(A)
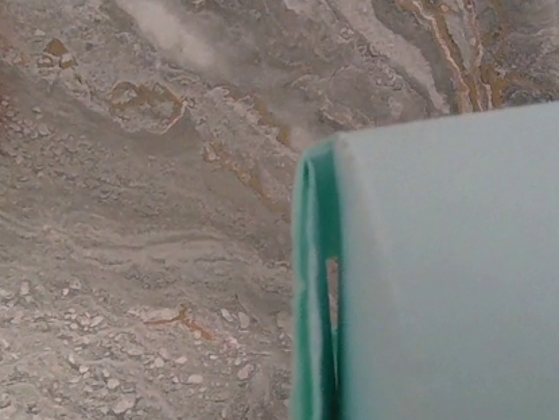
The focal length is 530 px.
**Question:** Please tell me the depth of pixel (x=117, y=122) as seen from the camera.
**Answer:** 6.8 in

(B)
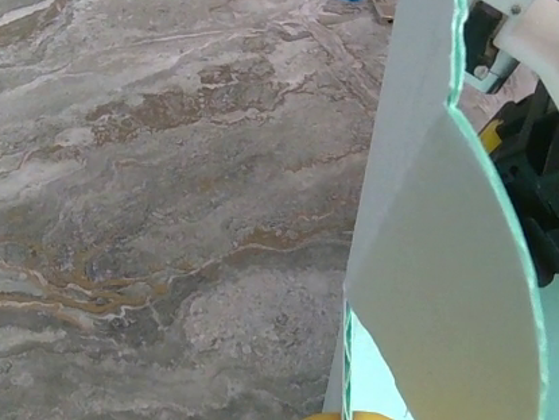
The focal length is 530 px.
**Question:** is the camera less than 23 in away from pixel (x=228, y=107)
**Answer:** yes

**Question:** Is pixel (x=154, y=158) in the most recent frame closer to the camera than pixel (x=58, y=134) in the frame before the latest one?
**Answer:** no

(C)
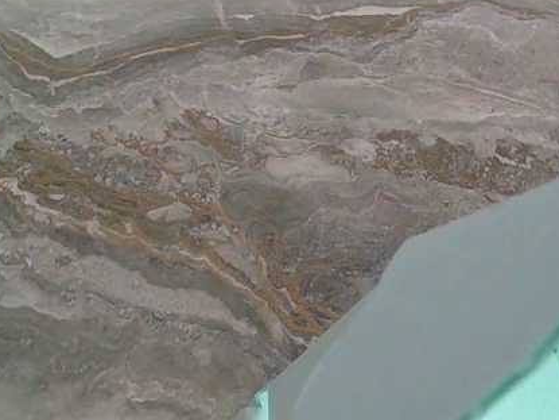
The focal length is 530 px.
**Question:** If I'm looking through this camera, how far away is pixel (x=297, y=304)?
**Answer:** 8.3 in

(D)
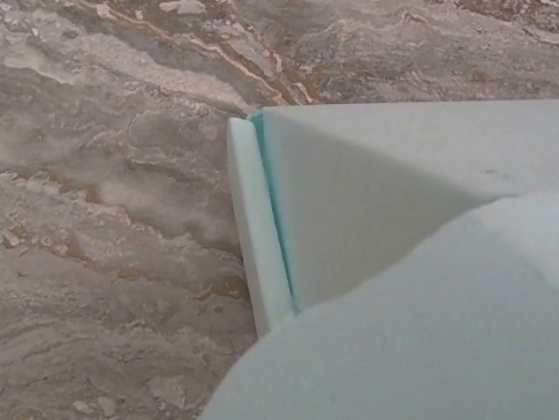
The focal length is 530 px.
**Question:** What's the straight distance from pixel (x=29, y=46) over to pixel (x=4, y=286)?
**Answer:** 3.4 in

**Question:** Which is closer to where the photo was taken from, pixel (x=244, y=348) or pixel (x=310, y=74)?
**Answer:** pixel (x=244, y=348)

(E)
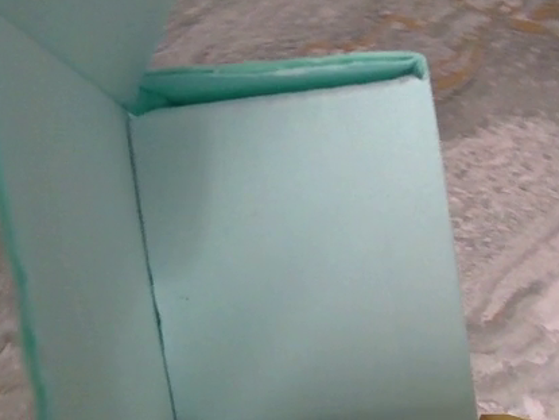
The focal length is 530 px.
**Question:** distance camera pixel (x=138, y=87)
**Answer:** 2.8 in

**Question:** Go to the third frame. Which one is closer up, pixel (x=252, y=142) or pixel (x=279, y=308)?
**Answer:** pixel (x=279, y=308)

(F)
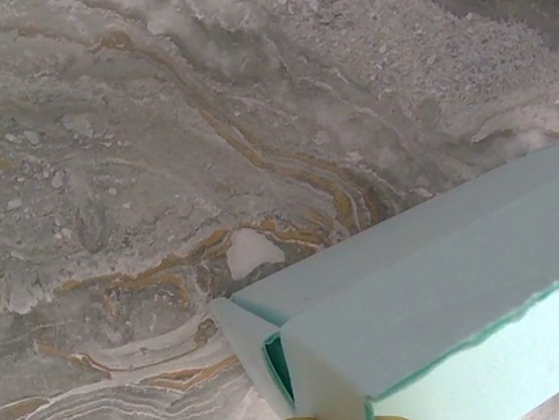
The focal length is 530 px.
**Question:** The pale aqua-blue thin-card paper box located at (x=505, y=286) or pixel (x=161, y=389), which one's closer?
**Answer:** the pale aqua-blue thin-card paper box located at (x=505, y=286)

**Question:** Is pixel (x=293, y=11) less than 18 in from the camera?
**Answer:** yes

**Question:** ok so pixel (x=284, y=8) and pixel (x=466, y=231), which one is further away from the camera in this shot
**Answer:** pixel (x=284, y=8)

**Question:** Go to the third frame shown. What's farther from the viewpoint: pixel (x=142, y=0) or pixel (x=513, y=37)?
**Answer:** pixel (x=513, y=37)

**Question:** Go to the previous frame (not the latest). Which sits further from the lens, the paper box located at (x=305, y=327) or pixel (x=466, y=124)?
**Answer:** pixel (x=466, y=124)

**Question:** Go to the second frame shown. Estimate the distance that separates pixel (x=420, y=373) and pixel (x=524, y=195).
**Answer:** 6.1 in

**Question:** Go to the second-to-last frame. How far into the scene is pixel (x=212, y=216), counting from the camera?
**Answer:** 2.7 in

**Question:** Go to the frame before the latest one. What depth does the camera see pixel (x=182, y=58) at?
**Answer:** 7.2 in

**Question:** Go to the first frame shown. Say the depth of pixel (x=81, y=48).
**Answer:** 6.8 in

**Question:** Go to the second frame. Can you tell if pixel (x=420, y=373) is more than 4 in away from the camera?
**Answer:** no

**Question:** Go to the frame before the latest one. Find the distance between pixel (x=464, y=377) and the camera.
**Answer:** 2.7 in

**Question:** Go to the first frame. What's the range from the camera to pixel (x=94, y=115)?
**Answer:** 6.8 in

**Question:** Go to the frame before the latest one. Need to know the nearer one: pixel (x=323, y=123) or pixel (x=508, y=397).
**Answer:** pixel (x=323, y=123)

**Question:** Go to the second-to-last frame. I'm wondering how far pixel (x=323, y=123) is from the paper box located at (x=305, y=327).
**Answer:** 1.0 in

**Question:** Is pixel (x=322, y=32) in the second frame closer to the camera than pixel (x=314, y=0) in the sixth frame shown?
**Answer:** no

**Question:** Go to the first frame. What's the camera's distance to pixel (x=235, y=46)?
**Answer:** 7.2 in

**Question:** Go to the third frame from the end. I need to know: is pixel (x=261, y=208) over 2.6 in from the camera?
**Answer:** yes

